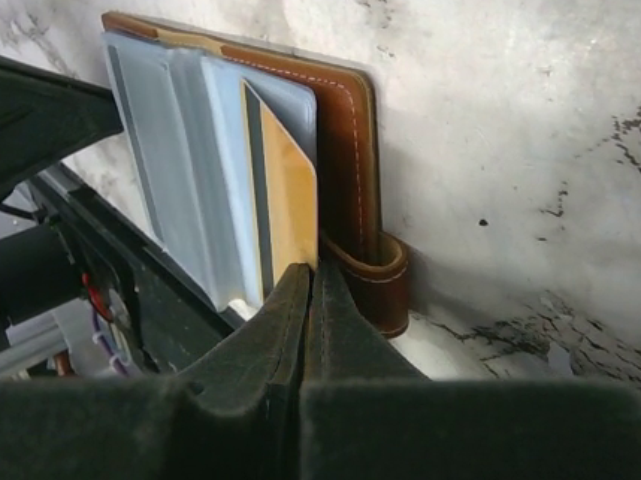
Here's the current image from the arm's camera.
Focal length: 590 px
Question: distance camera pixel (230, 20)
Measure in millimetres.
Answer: Roughly 168mm

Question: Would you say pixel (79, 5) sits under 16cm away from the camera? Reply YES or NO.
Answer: NO

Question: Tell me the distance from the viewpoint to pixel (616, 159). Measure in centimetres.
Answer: Roughly 9.3cm

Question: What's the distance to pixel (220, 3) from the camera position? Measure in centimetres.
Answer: Roughly 16.8cm

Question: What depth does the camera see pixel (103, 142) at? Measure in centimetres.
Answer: Roughly 31.5cm

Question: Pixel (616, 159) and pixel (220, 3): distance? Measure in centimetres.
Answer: Roughly 12.2cm

